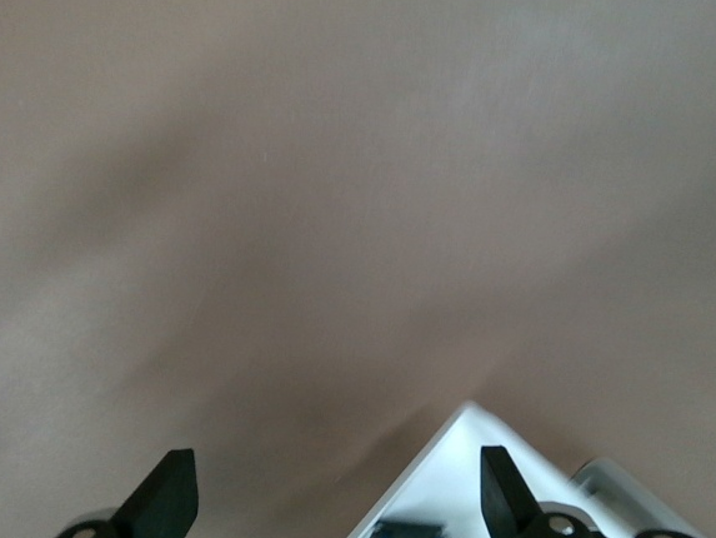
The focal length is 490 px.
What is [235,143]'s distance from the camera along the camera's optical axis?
0.969ft

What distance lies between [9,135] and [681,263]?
0.42 metres

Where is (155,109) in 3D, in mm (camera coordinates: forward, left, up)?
(297, 123, 97)

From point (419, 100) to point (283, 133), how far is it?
8.4 cm

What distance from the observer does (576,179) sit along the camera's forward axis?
285mm

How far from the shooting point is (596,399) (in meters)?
0.29

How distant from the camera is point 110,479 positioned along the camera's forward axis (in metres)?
0.31

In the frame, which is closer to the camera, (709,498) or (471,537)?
(471,537)

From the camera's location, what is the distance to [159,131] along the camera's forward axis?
11.71 inches

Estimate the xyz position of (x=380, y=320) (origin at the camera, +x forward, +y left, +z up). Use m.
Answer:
(0.297, -0.014, -0.032)

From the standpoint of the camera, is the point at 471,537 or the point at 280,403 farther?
the point at 280,403

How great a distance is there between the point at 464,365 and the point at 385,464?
0.08m

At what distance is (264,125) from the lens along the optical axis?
294 millimetres

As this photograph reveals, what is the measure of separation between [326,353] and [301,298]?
3.7 centimetres

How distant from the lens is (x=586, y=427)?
0.29m

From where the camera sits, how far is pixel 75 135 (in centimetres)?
30.0

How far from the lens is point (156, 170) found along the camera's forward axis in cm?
29.9

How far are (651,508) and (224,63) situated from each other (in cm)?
37.3

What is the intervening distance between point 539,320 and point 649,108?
0.463 ft

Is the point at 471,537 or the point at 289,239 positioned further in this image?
the point at 289,239

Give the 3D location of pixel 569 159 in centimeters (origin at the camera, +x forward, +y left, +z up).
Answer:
(28.5, -12.6, 6.5)
